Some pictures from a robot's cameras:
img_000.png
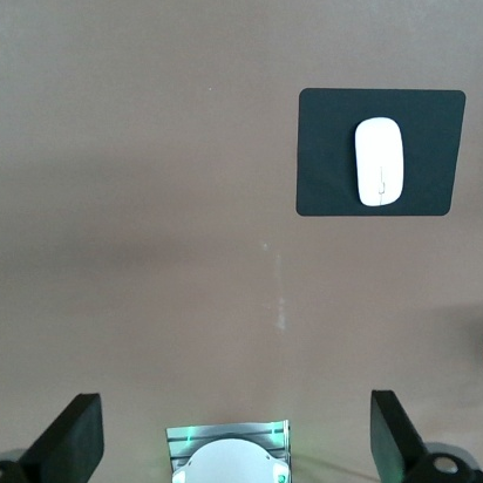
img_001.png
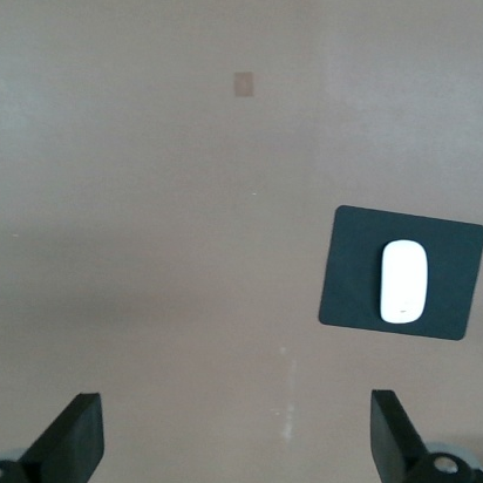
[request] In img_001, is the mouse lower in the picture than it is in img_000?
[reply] Yes.
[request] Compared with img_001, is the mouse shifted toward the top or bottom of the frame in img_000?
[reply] Top.
